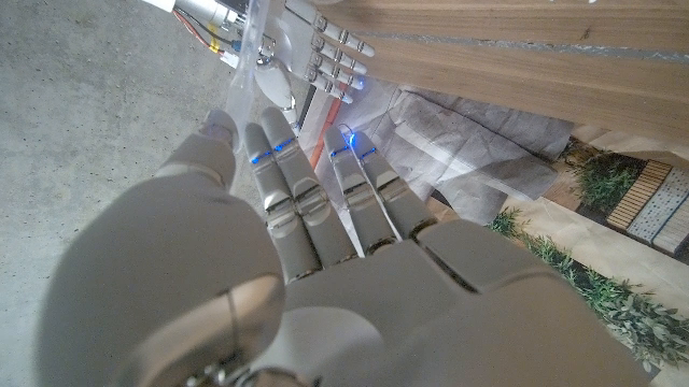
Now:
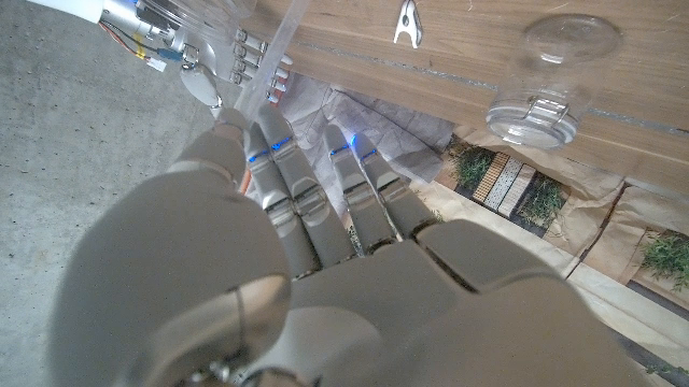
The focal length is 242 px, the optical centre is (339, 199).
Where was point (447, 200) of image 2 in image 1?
[563, 224]
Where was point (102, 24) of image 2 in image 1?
[177, 12]
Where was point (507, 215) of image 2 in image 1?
[670, 250]
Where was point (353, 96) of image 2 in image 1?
[427, 96]
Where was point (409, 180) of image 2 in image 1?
[505, 195]
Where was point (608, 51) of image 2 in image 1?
out of view
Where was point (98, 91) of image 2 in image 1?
[173, 102]
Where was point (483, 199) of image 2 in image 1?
[626, 225]
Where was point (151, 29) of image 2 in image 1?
[226, 16]
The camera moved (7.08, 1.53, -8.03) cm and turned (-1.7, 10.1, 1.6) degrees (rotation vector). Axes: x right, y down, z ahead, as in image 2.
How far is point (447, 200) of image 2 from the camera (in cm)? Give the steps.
Match in image 1: (563, 224)
Lens distortion: small
Without the rotation = (563, 224) rotated by (1.7, -10.1, -1.6) degrees = (494, 209)
Parallax in x = 494 − 447 = 47 px
Pixels from centre = 494 − 339 = 155 px
Depth = (focal length × move right − pixels from centre × move ahead) / parallax = (242 × 7.08 − 155 × (-8.03)) / 47 = (1713.36 − (-1244.65)) / 47 = 2958.01 / 47 = 62.9 cm
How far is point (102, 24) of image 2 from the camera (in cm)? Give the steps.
Match in image 1: (177, 12)
Lens distortion: small, but non-square pixels can throw off triangulation
Estimated depth ≈ 28.7 cm
